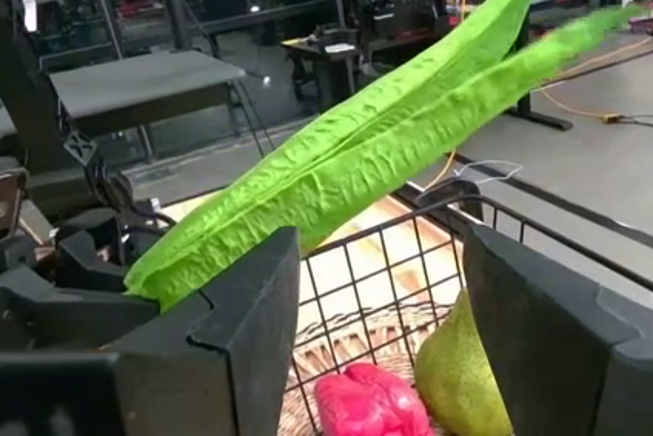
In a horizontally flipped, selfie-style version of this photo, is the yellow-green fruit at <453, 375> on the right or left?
left
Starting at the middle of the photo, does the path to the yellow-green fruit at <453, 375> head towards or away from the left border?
away from
